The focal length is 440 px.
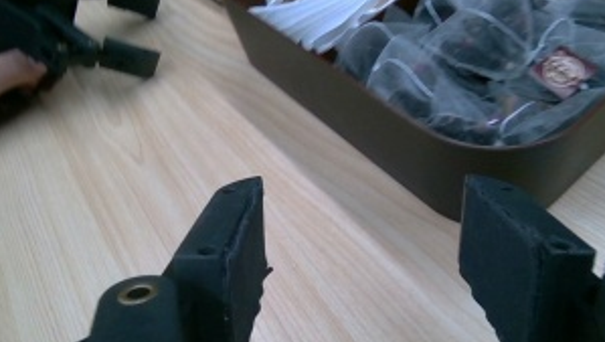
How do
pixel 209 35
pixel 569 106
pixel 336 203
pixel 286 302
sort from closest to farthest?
1. pixel 569 106
2. pixel 286 302
3. pixel 336 203
4. pixel 209 35

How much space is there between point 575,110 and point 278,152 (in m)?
0.164

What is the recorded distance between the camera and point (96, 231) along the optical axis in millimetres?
278

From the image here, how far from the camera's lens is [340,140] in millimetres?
268

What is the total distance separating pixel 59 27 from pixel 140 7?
98 millimetres

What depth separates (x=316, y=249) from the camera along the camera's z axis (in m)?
0.229

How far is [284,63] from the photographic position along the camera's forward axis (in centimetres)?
26.4

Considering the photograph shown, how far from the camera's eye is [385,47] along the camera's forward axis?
0.225 metres

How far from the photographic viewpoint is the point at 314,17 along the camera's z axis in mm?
253

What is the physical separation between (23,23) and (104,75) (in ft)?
0.250

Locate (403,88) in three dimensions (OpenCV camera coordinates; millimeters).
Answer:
(45, -37, 195)

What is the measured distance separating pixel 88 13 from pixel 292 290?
0.373 meters

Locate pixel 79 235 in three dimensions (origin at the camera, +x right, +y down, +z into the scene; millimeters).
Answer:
(-138, 40, 280)

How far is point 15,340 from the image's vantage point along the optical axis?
24.7 centimetres

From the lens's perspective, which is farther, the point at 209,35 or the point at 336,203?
the point at 209,35

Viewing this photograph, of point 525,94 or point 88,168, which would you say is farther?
point 88,168

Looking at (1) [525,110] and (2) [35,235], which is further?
(2) [35,235]

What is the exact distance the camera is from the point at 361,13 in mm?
248

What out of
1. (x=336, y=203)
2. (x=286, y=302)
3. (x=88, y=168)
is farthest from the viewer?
(x=88, y=168)

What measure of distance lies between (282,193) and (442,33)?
0.122m

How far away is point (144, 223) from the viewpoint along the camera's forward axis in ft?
0.890

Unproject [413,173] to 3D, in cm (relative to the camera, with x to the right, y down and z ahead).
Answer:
(5.4, 0.1, 21.1)

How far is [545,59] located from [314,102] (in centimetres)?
12.6
